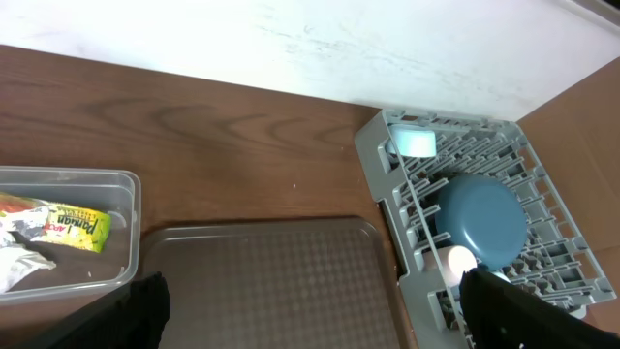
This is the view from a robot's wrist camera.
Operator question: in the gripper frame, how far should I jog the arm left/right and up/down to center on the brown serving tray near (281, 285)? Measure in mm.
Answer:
left: 48, then down: 297
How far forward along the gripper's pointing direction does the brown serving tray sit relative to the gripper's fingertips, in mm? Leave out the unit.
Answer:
292
